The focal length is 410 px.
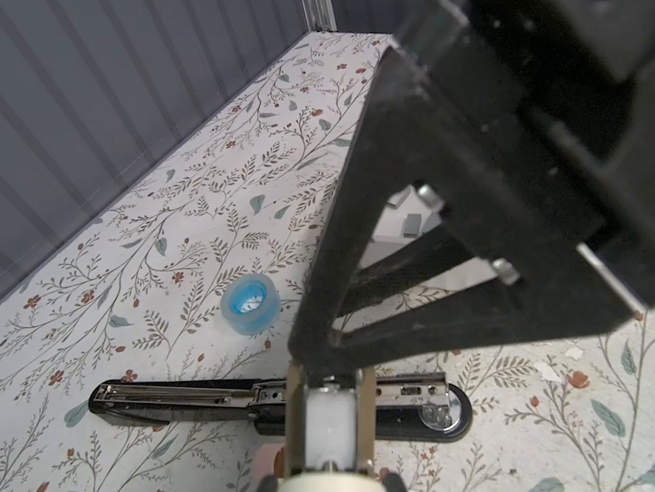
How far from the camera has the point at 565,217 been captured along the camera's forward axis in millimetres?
69

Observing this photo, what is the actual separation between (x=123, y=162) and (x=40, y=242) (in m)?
0.15

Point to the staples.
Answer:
(410, 224)

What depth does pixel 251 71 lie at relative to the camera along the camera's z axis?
2.438ft

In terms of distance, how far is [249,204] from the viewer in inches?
18.93

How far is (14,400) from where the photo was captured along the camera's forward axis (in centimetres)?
37.7

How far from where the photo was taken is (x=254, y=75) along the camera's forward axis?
74.8 cm

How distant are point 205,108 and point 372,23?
0.35m

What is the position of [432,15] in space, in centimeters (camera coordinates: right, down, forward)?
(1.8, -3.8, 7.3)

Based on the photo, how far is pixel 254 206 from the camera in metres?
0.48

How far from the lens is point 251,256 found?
42.3 centimetres

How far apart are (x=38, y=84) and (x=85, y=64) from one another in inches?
2.38

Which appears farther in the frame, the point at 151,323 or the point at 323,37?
the point at 323,37

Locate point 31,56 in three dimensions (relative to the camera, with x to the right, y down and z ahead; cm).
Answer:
(-34.2, -20.3, 48.2)

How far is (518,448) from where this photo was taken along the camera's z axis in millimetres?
250

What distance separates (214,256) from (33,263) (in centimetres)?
28.1

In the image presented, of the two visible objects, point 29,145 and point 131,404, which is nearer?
point 131,404

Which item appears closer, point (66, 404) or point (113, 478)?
point (113, 478)
